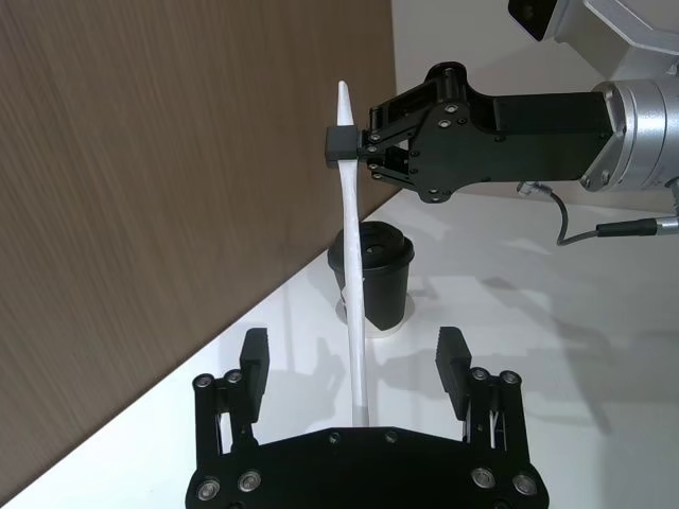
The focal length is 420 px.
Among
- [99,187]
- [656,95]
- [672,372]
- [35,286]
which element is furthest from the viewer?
[672,372]

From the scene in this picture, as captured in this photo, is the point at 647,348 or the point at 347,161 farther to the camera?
the point at 647,348

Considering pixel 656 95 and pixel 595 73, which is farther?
pixel 595 73

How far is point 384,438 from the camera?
0.14 m

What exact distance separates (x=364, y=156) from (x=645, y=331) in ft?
1.27

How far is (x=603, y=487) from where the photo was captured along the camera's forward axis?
0.978ft

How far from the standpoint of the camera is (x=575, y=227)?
64.1 cm

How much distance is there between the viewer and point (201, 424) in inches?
5.90

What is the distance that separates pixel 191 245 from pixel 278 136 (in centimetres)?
18.2

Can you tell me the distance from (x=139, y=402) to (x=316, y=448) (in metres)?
0.35

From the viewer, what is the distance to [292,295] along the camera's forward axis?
560mm

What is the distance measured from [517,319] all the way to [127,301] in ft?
1.34

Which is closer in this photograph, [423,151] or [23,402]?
[423,151]

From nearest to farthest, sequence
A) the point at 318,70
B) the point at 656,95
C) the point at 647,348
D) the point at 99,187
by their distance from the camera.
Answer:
the point at 656,95 < the point at 99,187 < the point at 647,348 < the point at 318,70

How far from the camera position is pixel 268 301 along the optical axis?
553 mm

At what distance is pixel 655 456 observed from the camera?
1.031 feet

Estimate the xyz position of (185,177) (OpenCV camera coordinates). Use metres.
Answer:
(-0.156, -0.080, 0.424)

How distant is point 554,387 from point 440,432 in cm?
11.8

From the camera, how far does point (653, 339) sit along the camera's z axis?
418 mm

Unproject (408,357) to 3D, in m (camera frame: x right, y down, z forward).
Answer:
(0.073, 0.105, 0.433)

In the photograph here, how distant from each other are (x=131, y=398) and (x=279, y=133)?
34.7 cm

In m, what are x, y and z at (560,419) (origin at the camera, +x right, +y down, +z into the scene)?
(0.188, 0.138, 0.349)

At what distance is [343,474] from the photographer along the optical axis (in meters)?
0.12
